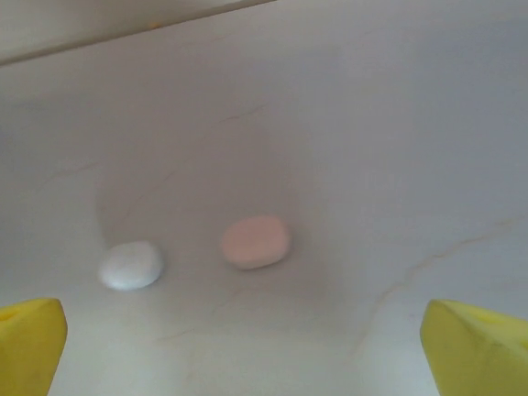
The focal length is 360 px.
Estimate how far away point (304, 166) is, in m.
0.36
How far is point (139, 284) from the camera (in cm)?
33.4
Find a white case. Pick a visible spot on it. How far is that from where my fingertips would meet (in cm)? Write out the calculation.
Where the fingertips would meet: at (243, 317), depth ≈ 9.4 cm
White case: at (131, 264), depth ≈ 33.4 cm
Forward = object depth - fingertip depth = 33.4 - 9.4 = 24.0 cm
Right of the fingertips ≈ -10.1 cm
Down from the fingertips ≈ 3.7 cm
Straight-line distance = √(forward² + right² + down²) = √(24.0² + (-10.1)² + 3.7²) = 26.3 cm
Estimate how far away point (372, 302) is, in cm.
27.2
